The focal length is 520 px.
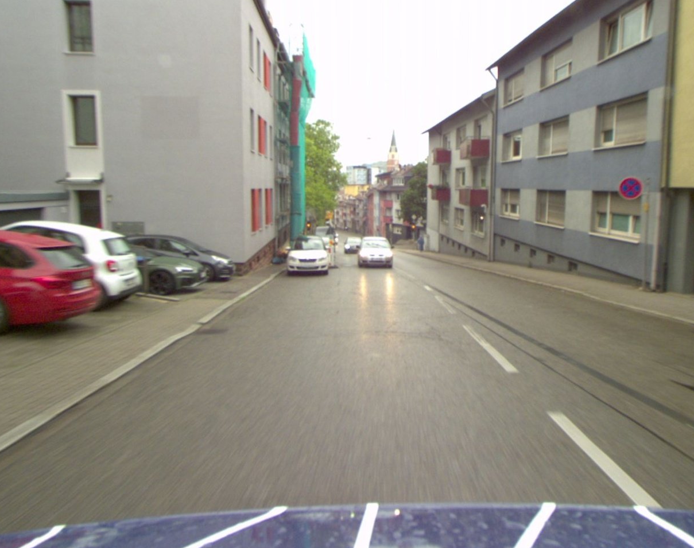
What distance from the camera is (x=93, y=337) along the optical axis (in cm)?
889

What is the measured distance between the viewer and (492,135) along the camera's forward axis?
1081 inches

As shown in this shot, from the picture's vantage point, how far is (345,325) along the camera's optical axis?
9.96 metres

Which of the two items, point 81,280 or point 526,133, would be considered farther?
point 526,133

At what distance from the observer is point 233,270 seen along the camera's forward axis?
58.1ft

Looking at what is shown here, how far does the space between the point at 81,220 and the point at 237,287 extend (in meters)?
7.20

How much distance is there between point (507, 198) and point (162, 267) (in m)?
18.5

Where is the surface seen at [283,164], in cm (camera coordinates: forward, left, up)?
(3051, 356, 642)

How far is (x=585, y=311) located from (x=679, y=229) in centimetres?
418

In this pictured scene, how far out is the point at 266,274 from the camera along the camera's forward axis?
71.0ft

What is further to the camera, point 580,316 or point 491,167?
point 491,167

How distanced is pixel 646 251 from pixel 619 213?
2.29 meters

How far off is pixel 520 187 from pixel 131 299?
18.3 meters

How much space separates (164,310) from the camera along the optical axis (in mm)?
11940

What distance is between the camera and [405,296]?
13.7 metres

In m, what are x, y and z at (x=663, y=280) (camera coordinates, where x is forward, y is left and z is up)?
(13.38, -8.40, -0.16)

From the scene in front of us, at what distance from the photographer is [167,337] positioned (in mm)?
9014

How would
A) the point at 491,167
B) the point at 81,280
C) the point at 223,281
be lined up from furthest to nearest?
the point at 491,167, the point at 223,281, the point at 81,280

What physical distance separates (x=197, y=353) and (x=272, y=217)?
1891 centimetres

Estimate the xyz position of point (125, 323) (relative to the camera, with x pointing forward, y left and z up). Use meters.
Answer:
(10.13, 4.11, -0.90)

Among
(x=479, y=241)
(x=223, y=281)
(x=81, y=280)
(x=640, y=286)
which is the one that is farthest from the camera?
(x=479, y=241)

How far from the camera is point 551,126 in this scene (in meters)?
20.6
